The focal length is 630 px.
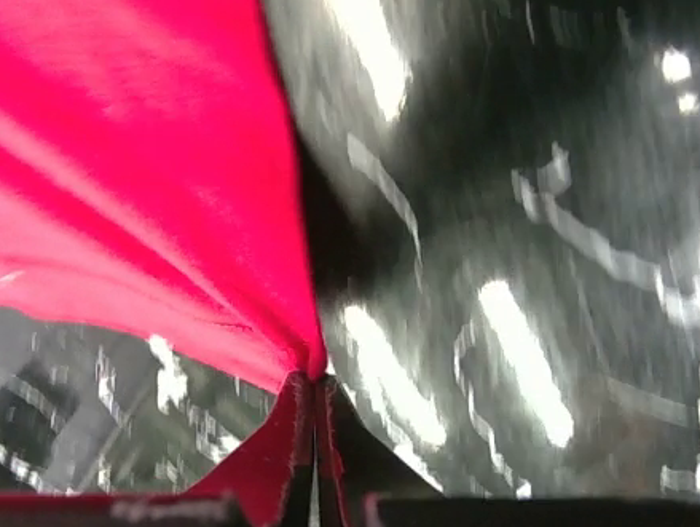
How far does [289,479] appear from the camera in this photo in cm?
8.4

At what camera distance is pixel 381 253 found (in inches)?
5.44

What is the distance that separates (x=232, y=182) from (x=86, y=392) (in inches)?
5.32

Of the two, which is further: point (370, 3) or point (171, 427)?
point (171, 427)

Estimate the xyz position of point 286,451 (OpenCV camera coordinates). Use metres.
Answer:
(-0.010, 0.029, 0.095)

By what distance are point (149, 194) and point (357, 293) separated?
0.052m

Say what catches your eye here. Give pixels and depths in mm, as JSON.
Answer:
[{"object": "cloth", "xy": [61, 125], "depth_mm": 132}]

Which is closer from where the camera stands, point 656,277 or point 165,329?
point 656,277

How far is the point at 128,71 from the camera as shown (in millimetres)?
122

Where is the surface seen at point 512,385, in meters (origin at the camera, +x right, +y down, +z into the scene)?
(0.040, 0.030, 0.155)

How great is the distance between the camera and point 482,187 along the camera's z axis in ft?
0.393

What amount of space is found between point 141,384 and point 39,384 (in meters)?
0.054

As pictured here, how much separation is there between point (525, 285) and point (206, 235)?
69 millimetres

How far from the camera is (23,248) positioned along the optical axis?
0.527 feet

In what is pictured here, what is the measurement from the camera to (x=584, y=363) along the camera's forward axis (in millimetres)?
143

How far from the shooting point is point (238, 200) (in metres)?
0.133

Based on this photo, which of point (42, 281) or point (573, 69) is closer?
point (573, 69)

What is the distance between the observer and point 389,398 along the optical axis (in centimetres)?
17.3
